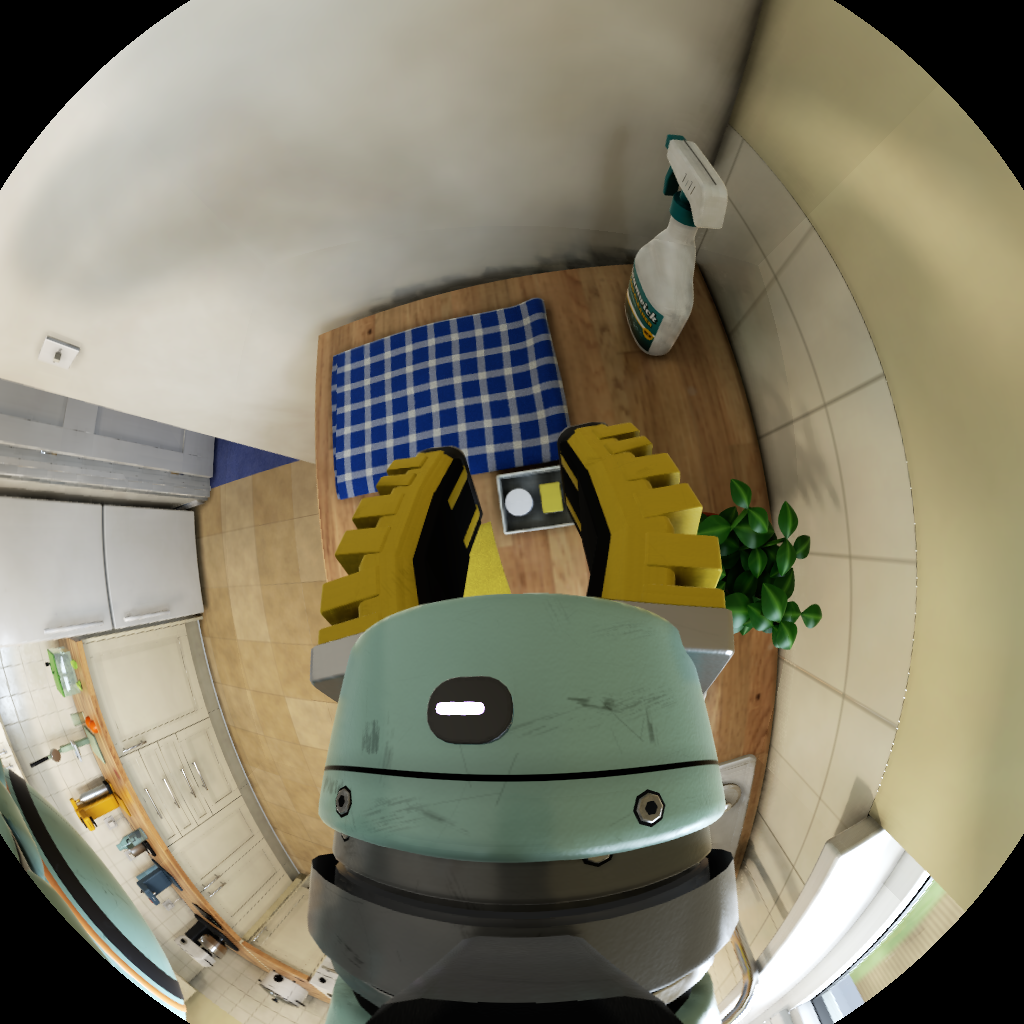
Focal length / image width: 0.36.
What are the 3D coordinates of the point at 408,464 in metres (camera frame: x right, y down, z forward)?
(-0.033, -0.015, 0.111)

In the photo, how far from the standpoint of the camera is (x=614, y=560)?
0.071 m

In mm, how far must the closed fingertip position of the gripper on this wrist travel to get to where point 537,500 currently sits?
318

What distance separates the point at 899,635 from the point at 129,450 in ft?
7.647

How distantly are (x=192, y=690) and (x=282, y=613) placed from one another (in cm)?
91.4

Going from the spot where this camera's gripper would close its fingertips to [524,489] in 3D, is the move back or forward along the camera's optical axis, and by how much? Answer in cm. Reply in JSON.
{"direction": "forward", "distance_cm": 31.9}

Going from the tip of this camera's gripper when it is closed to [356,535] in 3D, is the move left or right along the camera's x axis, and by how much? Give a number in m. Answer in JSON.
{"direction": "left", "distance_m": 0.042}

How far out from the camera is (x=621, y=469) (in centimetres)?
9.0

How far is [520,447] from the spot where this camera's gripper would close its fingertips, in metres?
0.328

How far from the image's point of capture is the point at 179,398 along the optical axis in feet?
1.925

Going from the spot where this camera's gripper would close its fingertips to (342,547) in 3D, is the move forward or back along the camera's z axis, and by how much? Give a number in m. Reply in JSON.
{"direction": "back", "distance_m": 0.032}

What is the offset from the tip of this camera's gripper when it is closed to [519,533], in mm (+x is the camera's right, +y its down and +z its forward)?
(7, 32, 321)

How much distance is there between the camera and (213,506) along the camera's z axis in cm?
159.7

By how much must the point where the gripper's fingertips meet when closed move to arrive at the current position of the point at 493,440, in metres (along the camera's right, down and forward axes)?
(-0.025, -0.082, 0.327)

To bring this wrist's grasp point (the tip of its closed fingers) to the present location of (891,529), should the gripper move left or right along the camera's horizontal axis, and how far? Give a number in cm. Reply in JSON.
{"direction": "right", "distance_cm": 31.2}

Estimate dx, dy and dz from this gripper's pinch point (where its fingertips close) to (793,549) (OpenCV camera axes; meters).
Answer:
(0.197, 0.033, 0.085)

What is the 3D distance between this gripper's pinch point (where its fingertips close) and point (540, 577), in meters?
0.328

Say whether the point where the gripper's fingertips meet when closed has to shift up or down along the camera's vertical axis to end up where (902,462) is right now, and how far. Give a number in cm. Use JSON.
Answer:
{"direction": "up", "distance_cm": 3.2}

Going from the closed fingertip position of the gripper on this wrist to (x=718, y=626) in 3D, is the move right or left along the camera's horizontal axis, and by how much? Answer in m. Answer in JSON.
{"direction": "right", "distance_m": 0.032}

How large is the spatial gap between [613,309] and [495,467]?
0.904 ft
